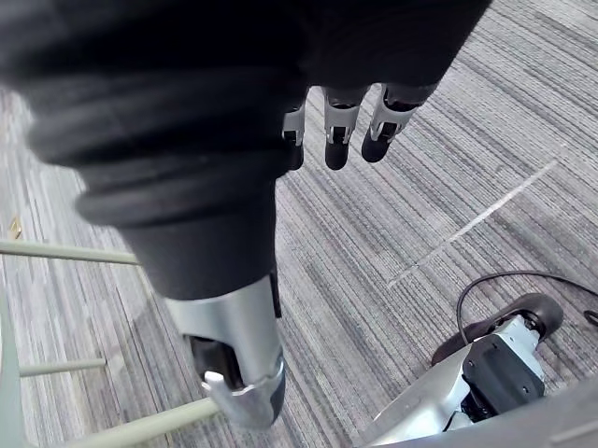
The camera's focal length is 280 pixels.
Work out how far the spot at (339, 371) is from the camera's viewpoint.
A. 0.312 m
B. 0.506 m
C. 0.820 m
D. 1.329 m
B
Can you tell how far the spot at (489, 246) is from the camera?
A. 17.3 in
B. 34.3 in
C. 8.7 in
A
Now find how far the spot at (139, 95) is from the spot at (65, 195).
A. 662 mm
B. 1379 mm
B
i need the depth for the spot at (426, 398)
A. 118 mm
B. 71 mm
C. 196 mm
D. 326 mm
C
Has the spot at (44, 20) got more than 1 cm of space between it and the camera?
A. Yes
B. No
A
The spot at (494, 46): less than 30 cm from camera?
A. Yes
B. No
B
